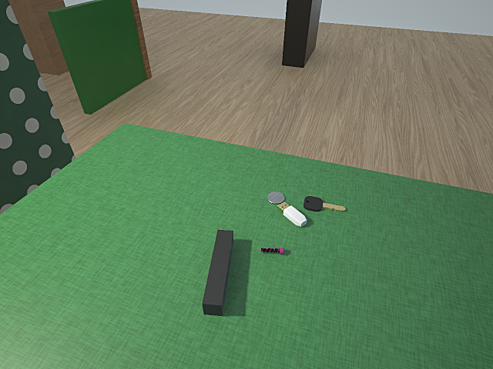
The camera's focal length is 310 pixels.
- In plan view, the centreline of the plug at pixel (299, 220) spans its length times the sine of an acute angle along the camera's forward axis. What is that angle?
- 52 degrees.
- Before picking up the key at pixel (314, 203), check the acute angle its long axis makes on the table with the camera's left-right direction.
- 16 degrees.
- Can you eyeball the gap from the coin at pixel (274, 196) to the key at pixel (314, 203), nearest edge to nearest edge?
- 2.5 cm.
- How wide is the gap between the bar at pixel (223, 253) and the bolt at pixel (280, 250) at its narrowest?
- 3.1 cm.
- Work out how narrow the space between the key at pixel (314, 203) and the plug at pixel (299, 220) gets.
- 1.6 cm.
